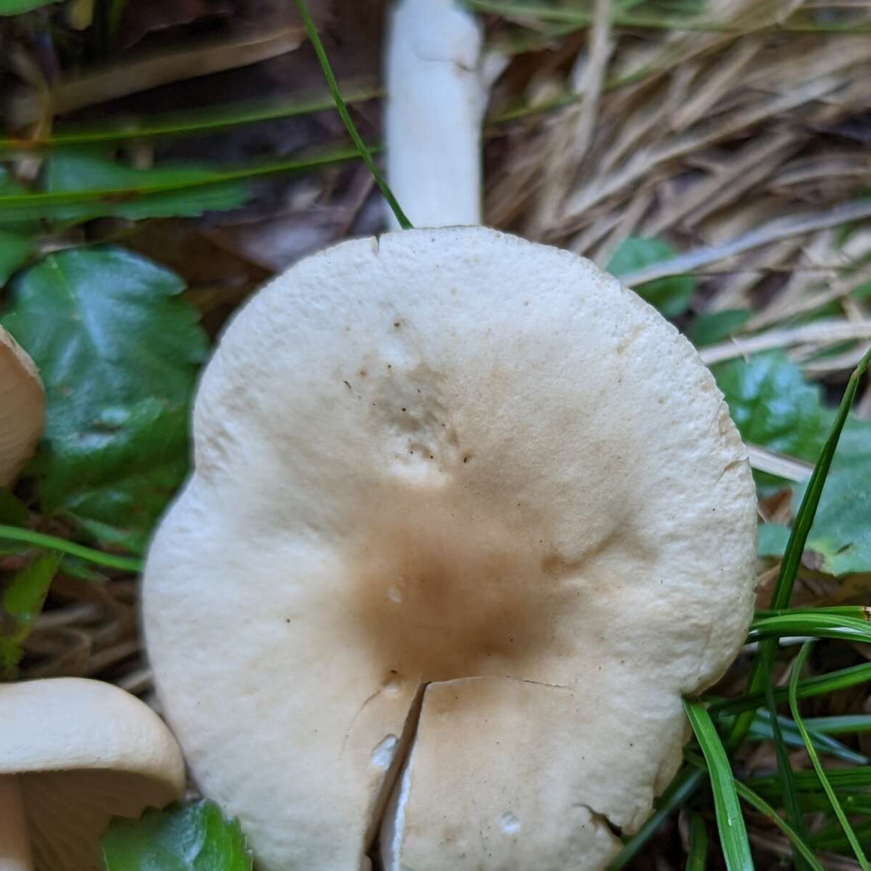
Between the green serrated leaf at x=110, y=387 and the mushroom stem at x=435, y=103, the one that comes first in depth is the green serrated leaf.
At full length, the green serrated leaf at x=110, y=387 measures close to 3.0 centimetres.
